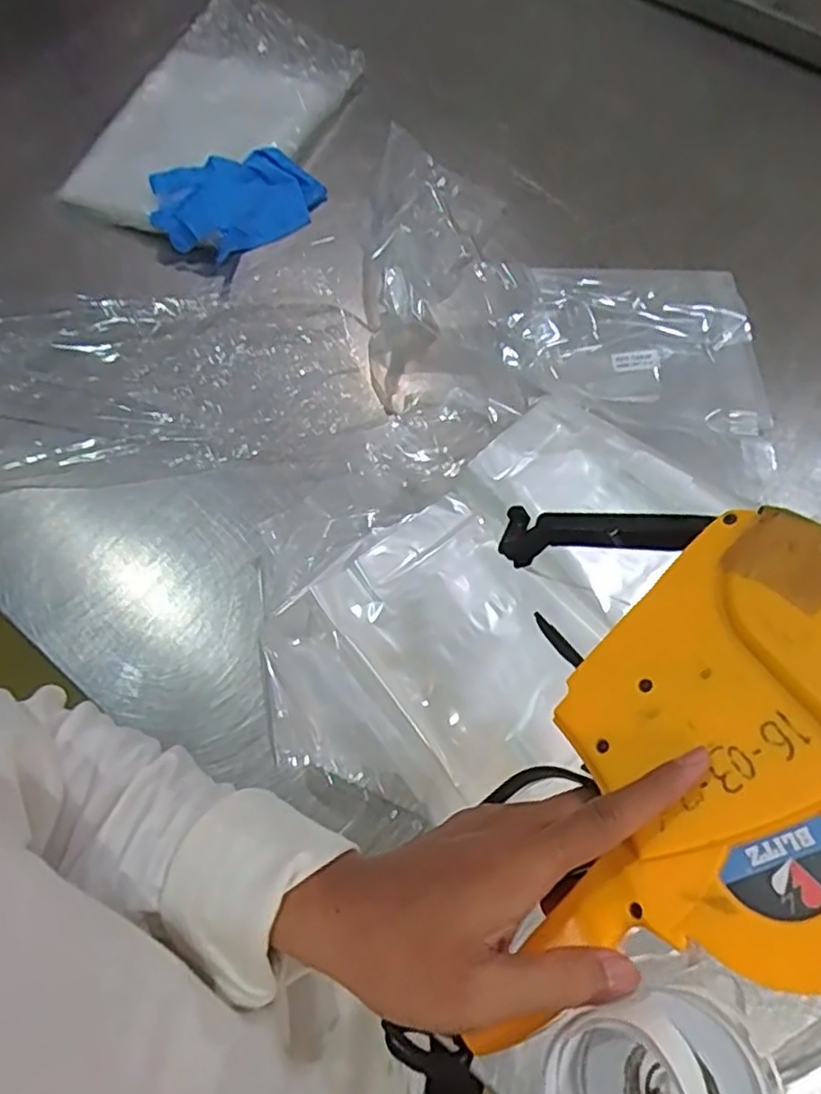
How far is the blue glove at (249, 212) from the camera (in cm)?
71.1
